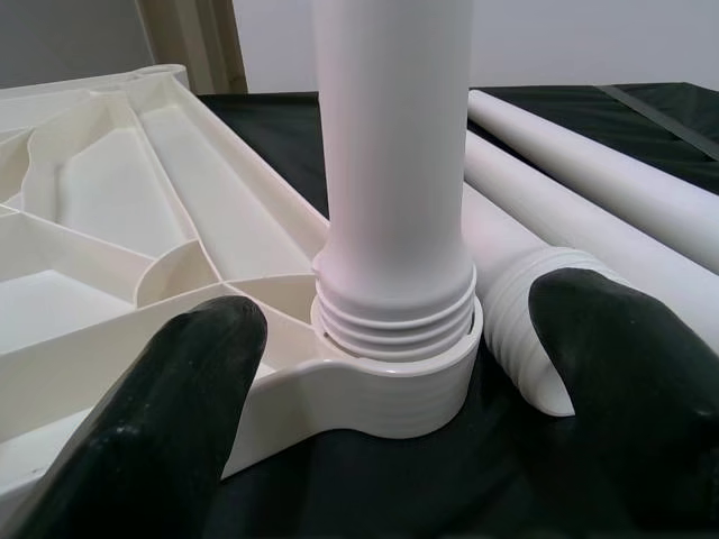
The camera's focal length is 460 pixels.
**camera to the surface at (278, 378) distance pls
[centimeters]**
11.0

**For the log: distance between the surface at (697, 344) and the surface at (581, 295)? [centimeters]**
2.1

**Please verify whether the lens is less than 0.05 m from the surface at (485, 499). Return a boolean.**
false

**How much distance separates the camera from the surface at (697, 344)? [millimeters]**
67

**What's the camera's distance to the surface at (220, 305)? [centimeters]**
8.9

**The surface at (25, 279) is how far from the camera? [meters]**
0.183

